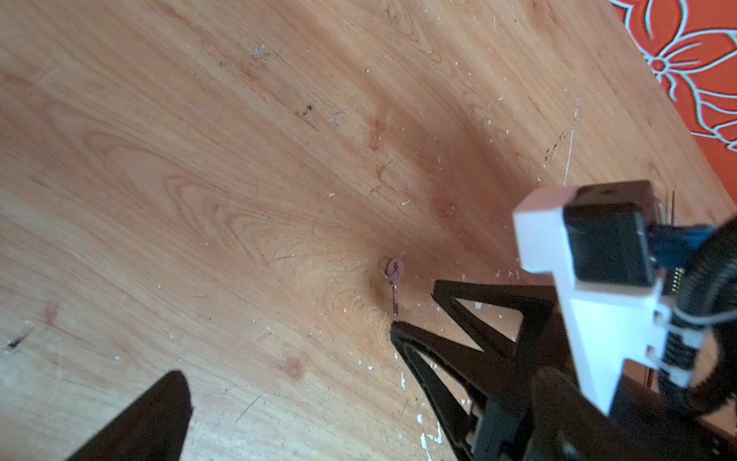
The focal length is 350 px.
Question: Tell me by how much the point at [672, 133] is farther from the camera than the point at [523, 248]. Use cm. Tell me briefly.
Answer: 42.8 cm more distance.

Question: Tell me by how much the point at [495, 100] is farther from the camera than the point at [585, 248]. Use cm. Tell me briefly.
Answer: 21.4 cm more distance.

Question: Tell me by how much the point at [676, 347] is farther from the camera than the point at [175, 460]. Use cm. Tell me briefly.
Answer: 5.1 cm more distance.

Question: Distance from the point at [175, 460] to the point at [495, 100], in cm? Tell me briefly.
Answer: My estimate is 36.2 cm.

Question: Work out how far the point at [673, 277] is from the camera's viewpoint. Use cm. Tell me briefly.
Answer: I'd say 13.9 cm.

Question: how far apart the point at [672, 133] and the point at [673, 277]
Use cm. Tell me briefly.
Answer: About 61.3 cm apart.

